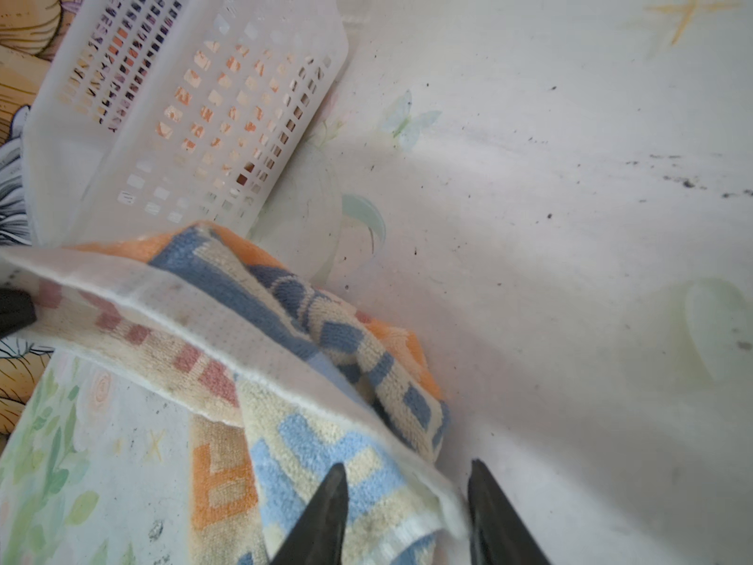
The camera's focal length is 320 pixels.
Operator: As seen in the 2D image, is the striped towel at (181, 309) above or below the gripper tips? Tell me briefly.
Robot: In the 2D image, the striped towel at (181, 309) is above the gripper tips.
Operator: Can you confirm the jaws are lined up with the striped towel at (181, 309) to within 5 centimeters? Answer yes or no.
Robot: No.
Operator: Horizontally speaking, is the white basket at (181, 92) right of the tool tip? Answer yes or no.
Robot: No.
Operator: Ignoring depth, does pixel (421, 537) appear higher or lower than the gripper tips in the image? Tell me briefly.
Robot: Pixel (421, 537) is lower in the image.
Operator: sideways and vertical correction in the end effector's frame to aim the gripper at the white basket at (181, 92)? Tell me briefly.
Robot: Go 11.5 centimeters to the left and 10.3 centimeters up.
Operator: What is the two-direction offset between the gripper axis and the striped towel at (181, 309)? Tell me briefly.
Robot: Move 6.6 centimeters to the left and 4.2 centimeters up.
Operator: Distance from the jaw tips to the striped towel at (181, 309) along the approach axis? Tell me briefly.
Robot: Roughly 2.3 centimeters ahead of the tips.
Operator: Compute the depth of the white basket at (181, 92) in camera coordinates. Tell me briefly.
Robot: Maybe 16.6 centimeters.
